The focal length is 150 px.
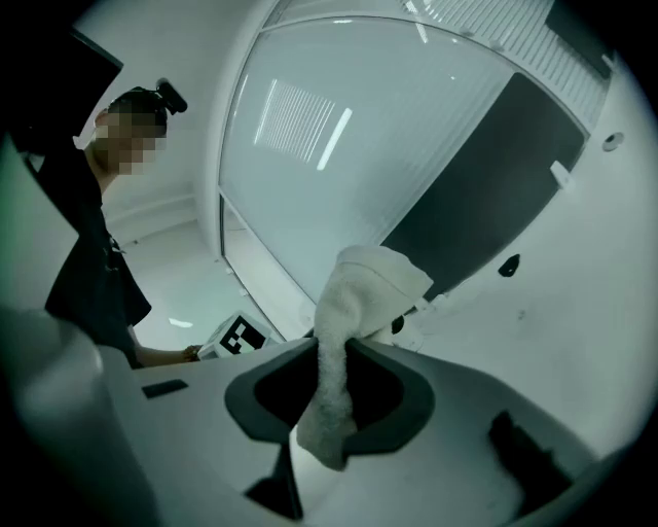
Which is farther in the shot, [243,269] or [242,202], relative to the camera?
[243,269]

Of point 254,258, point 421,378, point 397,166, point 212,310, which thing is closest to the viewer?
point 421,378

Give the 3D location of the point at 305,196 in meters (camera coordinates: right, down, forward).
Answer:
(-0.111, -0.282, 0.624)

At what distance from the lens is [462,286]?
0.346 m

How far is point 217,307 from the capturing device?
1.334 m

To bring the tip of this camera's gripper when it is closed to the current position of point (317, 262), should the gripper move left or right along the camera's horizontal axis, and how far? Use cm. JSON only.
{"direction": "left", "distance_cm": 6.2}

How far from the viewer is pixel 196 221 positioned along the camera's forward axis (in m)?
1.837

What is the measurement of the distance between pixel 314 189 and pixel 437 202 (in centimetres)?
44.9

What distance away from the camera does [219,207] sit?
4.040 ft

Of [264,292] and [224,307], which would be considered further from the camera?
[264,292]

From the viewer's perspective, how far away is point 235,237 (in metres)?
1.742

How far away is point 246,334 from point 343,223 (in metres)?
0.486

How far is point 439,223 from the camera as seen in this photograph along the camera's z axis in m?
0.342

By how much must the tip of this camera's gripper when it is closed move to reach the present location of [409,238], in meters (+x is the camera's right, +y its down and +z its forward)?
(0.222, -0.120, 0.294)

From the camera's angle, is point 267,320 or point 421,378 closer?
point 421,378

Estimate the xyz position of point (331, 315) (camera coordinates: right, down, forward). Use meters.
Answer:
(0.000, 0.037, 0.106)

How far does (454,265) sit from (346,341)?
408mm

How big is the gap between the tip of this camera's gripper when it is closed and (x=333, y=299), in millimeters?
28

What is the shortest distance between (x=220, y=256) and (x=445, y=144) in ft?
7.106

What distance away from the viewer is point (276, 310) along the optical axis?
1.661m

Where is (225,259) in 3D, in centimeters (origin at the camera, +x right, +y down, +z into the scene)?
(-129.5, -3.4, 167.9)

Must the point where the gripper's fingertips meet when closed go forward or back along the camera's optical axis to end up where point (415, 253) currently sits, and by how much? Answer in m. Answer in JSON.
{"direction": "forward", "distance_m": 0.299}

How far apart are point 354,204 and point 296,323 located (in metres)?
1.584

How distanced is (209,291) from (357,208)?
5.638 feet

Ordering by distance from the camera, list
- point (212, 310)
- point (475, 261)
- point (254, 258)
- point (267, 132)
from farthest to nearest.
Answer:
1. point (254, 258)
2. point (212, 310)
3. point (267, 132)
4. point (475, 261)

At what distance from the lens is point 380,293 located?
10.9 centimetres

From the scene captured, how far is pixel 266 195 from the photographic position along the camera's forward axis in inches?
30.10
